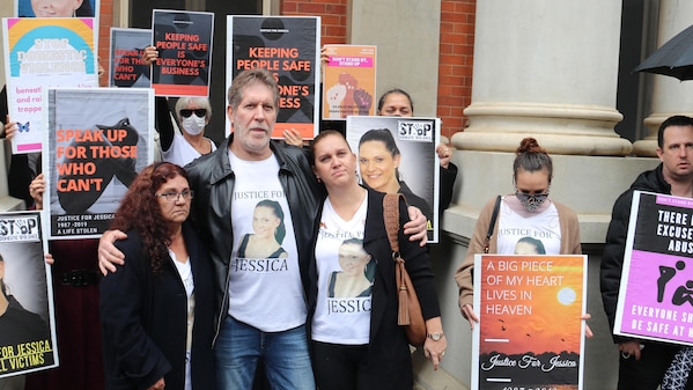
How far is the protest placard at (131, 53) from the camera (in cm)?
569.9
